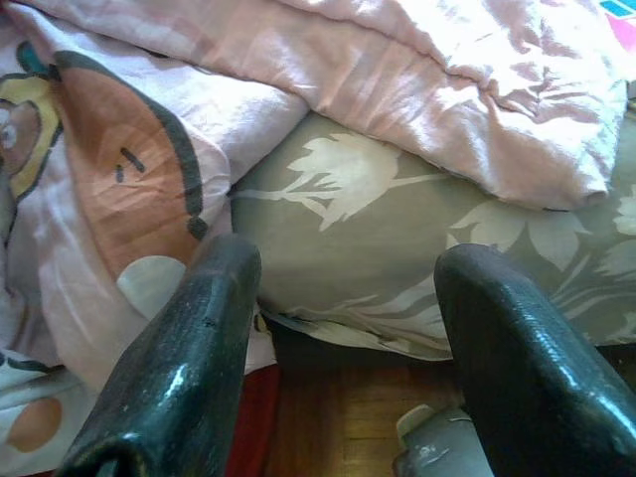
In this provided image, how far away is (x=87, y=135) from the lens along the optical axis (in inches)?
8.45

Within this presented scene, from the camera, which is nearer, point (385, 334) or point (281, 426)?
point (385, 334)

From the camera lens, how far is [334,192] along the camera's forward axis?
0.810 ft

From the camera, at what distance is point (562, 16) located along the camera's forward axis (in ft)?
0.762

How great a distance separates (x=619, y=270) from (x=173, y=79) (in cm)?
29.9

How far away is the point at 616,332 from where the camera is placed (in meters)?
0.326

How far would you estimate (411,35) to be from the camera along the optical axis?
226 mm

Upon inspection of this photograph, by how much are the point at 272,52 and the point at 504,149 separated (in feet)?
0.473

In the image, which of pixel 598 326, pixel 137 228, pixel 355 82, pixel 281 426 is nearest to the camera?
pixel 137 228

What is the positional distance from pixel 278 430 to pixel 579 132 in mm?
561

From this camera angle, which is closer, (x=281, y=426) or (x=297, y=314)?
(x=297, y=314)

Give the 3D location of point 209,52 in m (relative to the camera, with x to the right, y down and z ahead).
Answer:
(-0.065, -0.112, 0.241)

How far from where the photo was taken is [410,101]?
9.04 inches

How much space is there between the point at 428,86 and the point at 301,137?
0.081 m

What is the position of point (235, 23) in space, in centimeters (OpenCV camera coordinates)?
(-4.9, -12.9, 24.0)

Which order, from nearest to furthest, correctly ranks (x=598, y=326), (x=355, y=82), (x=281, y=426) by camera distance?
(x=355, y=82) < (x=598, y=326) < (x=281, y=426)

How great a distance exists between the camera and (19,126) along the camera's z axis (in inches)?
9.02

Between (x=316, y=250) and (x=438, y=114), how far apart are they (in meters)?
0.109

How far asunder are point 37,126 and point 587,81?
0.306 m

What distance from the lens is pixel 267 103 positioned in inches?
9.21

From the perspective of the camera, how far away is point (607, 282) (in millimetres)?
264

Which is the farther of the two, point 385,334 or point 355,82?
point 385,334

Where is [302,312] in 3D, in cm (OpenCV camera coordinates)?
(-1.2, 5.9, 31.8)
